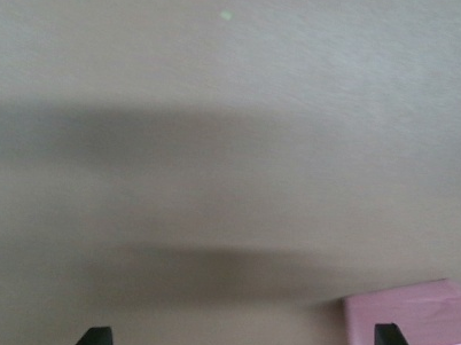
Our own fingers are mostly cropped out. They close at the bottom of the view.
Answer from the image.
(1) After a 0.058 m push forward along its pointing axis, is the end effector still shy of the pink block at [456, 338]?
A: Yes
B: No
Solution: B
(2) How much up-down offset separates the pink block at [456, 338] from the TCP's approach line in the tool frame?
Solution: down 0.019 m
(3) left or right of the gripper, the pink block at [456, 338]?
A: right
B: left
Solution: A
